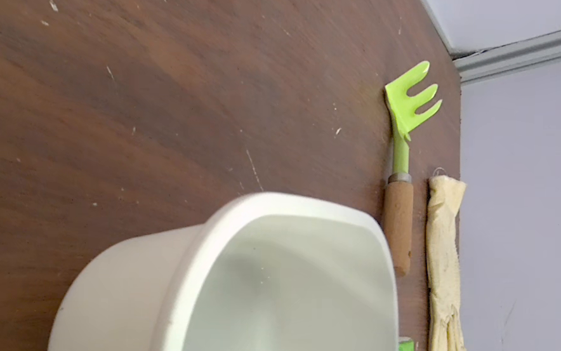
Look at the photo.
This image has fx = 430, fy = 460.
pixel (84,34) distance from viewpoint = 15.9cm
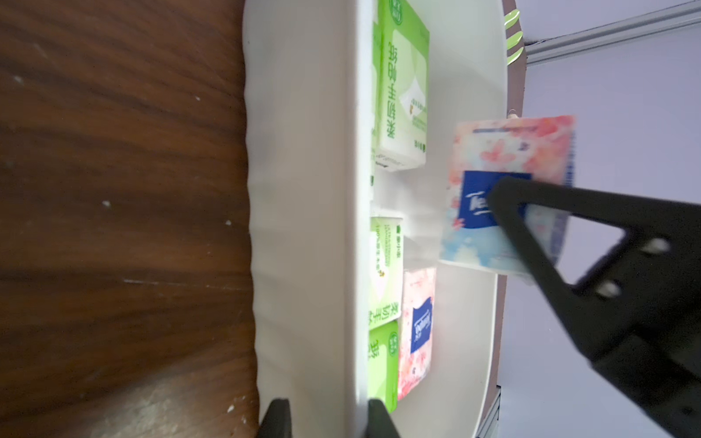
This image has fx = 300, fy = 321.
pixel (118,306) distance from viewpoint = 8.5cm
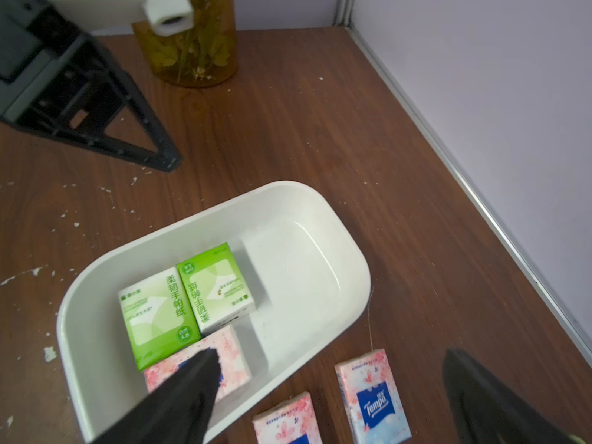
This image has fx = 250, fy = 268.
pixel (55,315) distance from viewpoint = 27.0cm
